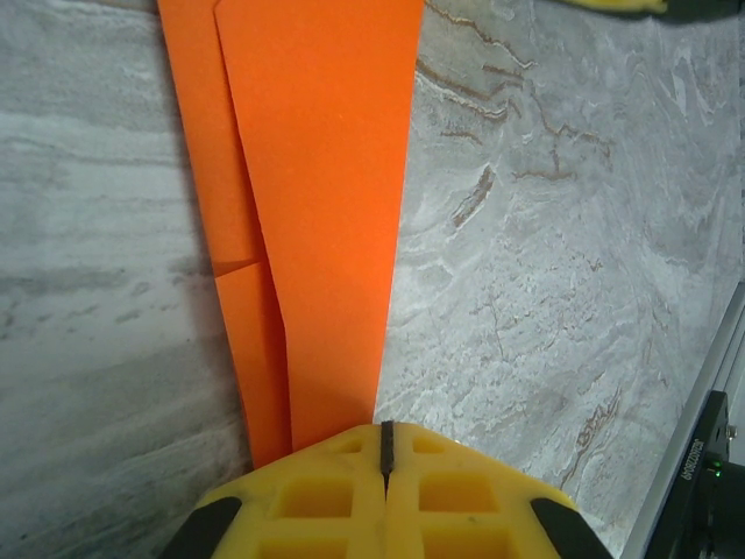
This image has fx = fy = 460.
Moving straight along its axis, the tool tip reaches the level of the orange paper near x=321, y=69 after 0.8 inches.
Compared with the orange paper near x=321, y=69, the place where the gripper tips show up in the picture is lower.
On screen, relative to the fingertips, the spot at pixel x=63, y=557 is lower.
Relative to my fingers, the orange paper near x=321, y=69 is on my left.
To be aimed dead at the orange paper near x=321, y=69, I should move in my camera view up.
